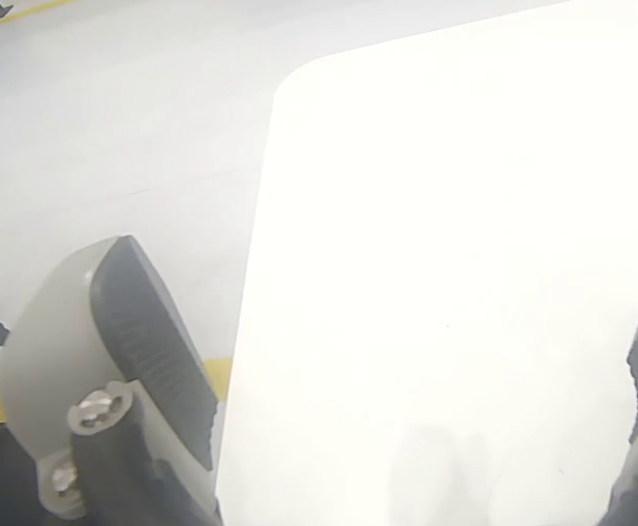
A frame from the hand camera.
In the depth comparison of the spot at pixel column 536, row 26 and the spot at pixel column 194, row 44, the closer one is the spot at pixel column 536, row 26.
The real-world distance between the spot at pixel column 176, row 90 and the spot at pixel column 373, row 136 is approximately 1.92 m.
From the lens, the spot at pixel column 155, row 105 is about 2.08 m away.
